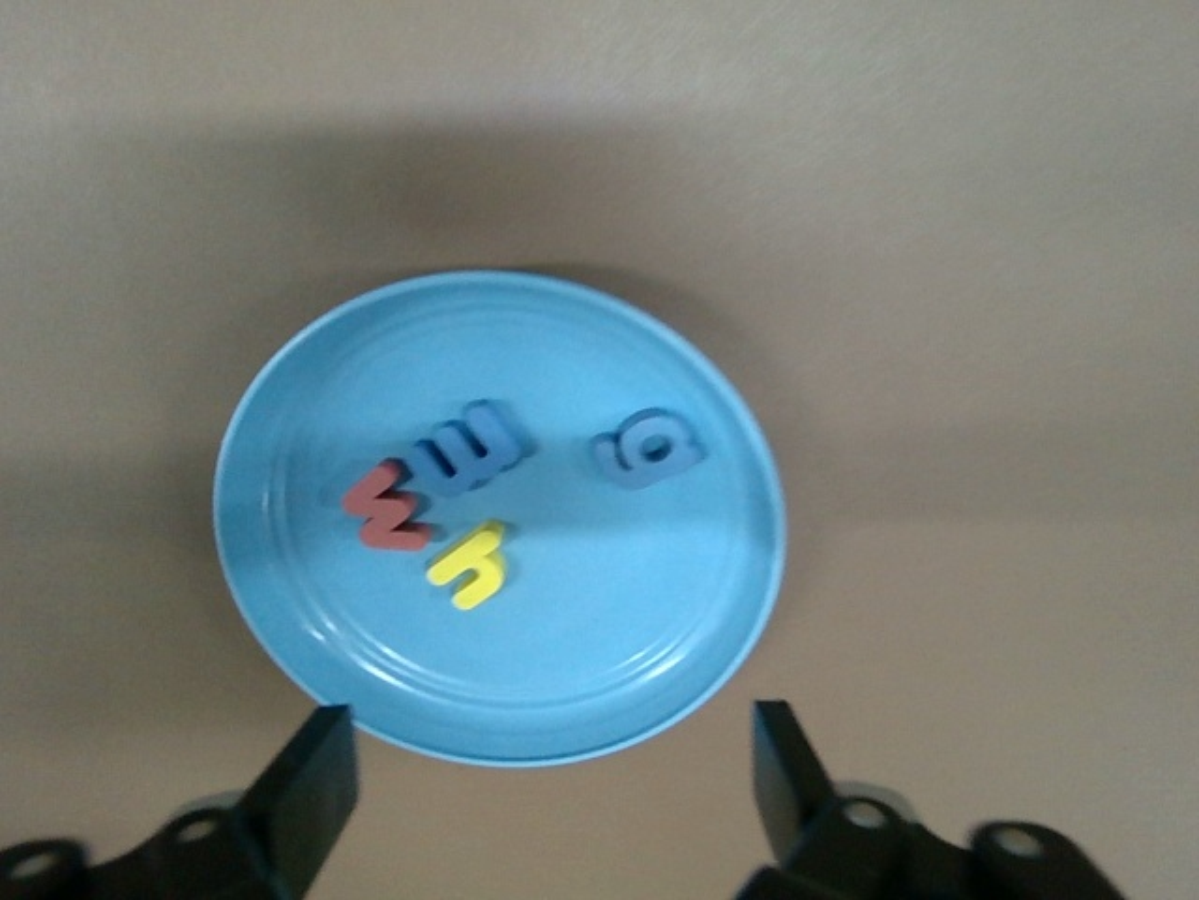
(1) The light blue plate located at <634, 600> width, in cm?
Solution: ~19.4 cm.
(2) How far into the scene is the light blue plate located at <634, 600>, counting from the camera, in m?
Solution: ~0.280 m.
